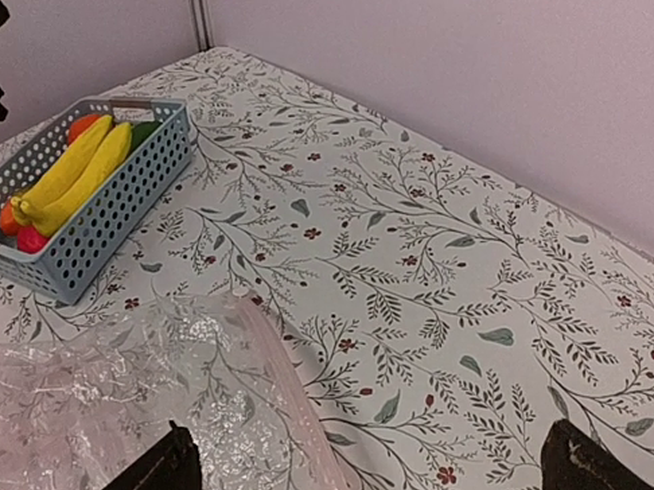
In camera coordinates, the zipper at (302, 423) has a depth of 33.2 cm.
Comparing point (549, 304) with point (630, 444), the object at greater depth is point (549, 304).
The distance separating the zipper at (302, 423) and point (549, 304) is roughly 24.7 cm.
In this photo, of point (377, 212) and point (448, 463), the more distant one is point (377, 212).
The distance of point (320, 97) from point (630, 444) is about 63.0 cm.
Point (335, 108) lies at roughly 67.6 cm from the camera.
